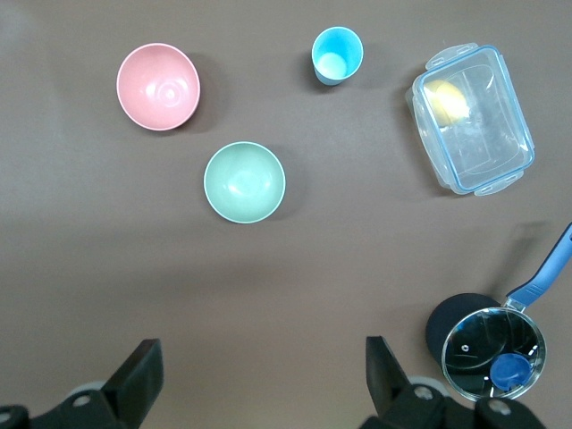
**how much farther is the surface at (453, 252) compared to the surface at (530, 154)
Report lengths in cm.**
9.2 cm

**Please tell me the depth of the surface at (331, 62) as seen from the camera. Report lengths in cm.**
58.7 cm

**What distance is the surface at (326, 148) from the camera at, in cm?**
61.5 cm

**What's the 3D distance the surface at (453, 252) to the surface at (148, 73), in cm?**
63.0 cm

**Tell me the distance from the viewpoint to the surface at (148, 73). Report lengths in cm.**
58.7 cm

**I need the actual distance from the surface at (326, 148) to the surface at (530, 154), not the on-screen one. Report lengths in cm.**
32.6 cm

**For this image, determine the depth of the surface at (404, 162). Report lengths in cm.**
61.7 cm

**Work out how far the surface at (308, 88) is from the camera's viewpoint. Report lengths in cm.**
60.1 cm

